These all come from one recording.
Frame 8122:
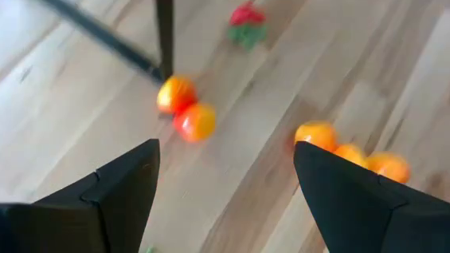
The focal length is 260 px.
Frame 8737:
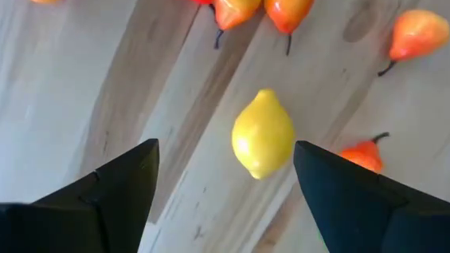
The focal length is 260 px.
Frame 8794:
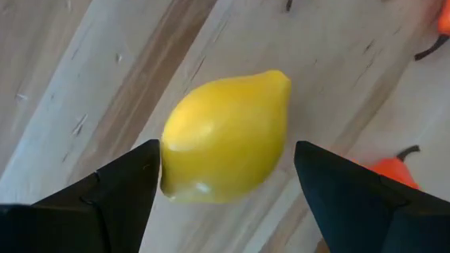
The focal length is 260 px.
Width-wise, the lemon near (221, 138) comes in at 4.4 cm.
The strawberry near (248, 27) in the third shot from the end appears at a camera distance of 23.5 cm.
